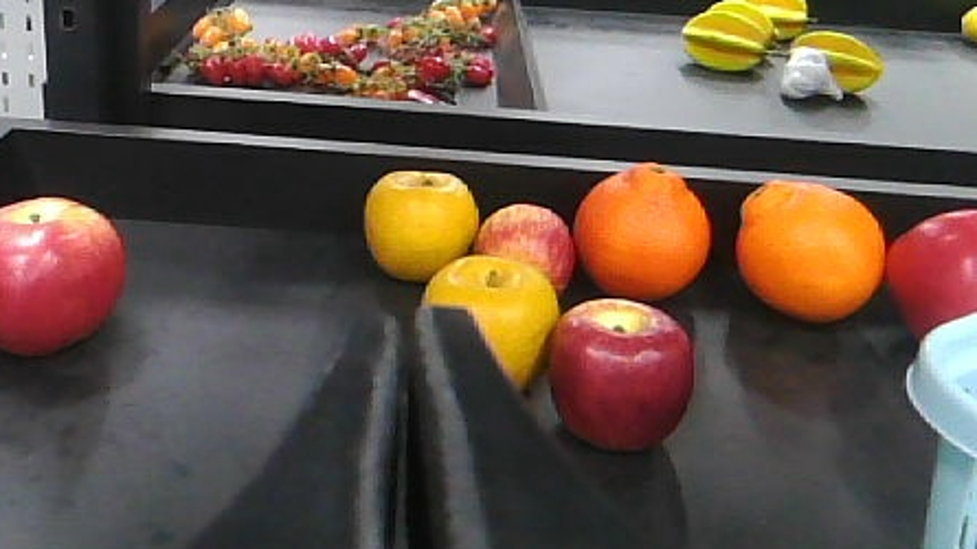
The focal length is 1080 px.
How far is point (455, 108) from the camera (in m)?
0.927
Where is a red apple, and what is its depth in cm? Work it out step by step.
Location: (618, 372)
Edges: (622, 299), (622, 451)
Apparent span = 451 − 299 = 152 px
True span ≈ 8.2 cm
Depth = focal length × true span / apparent span = 1080 × 8.2 / 152 = 58.3 cm
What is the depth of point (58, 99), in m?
0.855
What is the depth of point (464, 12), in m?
1.437
